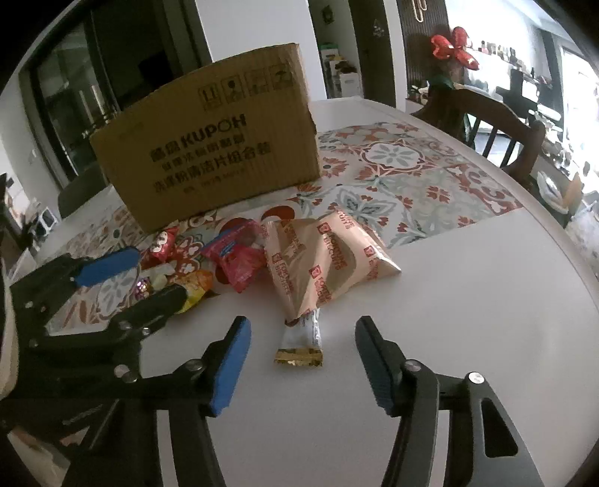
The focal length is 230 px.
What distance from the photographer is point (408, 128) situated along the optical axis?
0.323 meters

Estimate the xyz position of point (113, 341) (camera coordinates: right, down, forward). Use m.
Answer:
(-0.087, 0.038, 0.074)

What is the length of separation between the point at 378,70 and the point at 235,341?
3278mm

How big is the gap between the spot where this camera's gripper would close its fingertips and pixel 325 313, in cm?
1.8

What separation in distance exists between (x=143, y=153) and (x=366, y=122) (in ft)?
1.202

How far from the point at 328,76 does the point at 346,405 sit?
395.2 centimetres

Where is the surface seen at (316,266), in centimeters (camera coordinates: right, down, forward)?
(0.7, 0.5, 12.6)

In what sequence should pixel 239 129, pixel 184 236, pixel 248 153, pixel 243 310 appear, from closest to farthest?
pixel 243 310
pixel 239 129
pixel 248 153
pixel 184 236

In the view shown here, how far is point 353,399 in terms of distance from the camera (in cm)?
10.4

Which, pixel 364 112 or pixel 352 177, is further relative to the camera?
pixel 364 112

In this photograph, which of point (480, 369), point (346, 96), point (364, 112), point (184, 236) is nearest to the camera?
point (480, 369)

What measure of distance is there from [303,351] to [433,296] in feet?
0.294

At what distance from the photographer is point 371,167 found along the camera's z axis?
24.6 cm

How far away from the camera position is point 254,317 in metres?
0.149

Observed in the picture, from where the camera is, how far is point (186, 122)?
163 millimetres

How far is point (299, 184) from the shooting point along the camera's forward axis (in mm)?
244

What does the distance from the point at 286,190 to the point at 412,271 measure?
0.512 ft

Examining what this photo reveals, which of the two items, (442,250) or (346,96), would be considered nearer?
(442,250)

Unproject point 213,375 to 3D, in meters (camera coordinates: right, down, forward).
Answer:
(-0.031, 0.041, 0.069)

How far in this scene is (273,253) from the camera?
0.141m

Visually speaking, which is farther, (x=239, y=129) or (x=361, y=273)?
(x=239, y=129)

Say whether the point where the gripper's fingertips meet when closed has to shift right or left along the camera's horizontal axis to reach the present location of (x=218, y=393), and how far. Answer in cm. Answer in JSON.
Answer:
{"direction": "left", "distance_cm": 2.9}

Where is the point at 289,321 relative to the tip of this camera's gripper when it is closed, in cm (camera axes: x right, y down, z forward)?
(-0.9, 0.0, 0.0)

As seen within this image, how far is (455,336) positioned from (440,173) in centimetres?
19.5

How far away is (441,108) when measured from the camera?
0.440m

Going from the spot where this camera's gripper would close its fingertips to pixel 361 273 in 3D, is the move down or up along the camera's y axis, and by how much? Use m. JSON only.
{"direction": "up", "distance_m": 0.027}

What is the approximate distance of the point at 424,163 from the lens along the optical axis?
0.784 ft
